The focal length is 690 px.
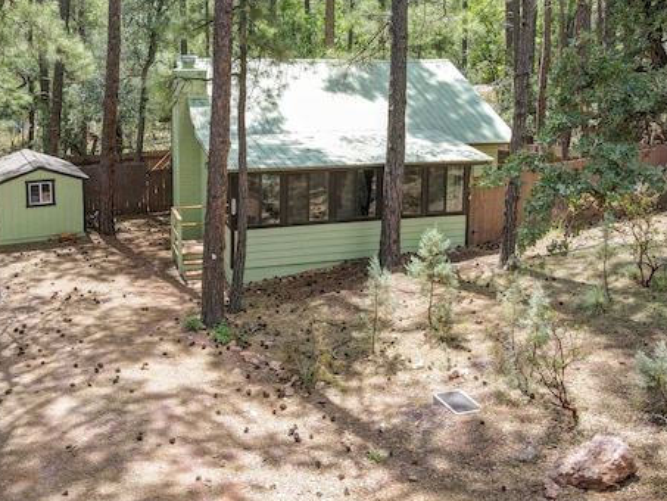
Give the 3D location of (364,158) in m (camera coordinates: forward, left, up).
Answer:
(13.50, -0.61, 1.82)

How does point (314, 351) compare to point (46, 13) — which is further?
point (46, 13)

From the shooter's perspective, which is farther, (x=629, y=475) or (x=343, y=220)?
(x=343, y=220)

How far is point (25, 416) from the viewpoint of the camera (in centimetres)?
752

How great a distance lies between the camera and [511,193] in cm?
1155

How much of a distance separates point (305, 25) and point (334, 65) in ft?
40.5

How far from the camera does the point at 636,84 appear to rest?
4.95 metres

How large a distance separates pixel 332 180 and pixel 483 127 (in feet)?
16.4

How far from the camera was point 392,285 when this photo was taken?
1184 centimetres

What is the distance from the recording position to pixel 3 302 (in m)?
12.0

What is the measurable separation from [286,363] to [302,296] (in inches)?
135

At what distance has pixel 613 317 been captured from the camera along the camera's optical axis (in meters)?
9.19

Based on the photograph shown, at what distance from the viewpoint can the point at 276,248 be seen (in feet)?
43.5

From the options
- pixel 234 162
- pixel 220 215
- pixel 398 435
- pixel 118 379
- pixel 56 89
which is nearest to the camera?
pixel 398 435

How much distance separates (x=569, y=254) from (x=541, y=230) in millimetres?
7735

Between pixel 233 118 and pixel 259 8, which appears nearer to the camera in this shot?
pixel 259 8

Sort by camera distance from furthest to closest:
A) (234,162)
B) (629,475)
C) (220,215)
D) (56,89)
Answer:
(56,89) > (234,162) > (220,215) > (629,475)

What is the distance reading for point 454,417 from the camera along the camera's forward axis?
7.09m

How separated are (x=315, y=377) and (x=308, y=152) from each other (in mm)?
6241

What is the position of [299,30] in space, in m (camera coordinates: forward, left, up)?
(27.20, 1.36, 8.81)

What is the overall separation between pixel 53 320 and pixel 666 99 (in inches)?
372

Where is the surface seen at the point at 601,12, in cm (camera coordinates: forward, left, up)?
(2366, -925, 822)

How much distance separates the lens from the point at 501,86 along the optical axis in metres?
25.6
